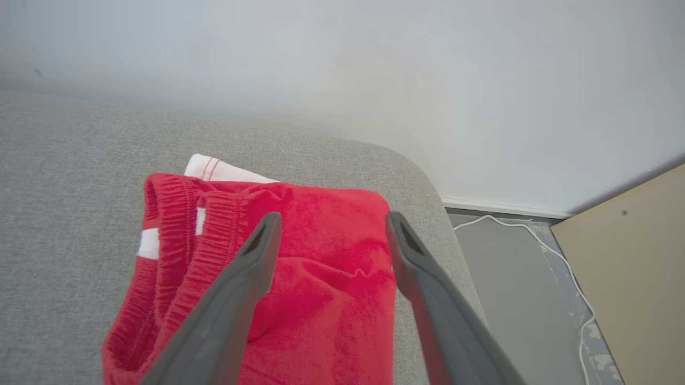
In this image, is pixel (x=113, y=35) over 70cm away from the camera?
no
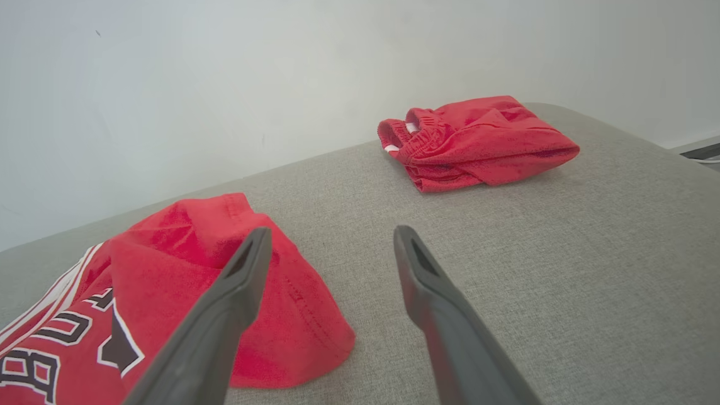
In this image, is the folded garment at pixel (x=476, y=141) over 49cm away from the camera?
no
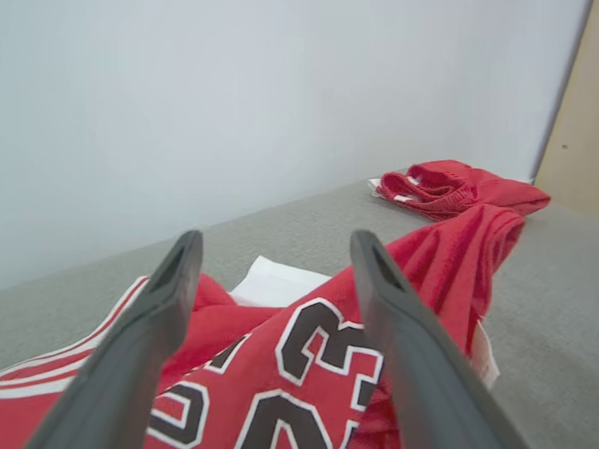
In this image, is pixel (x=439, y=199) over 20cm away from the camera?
yes
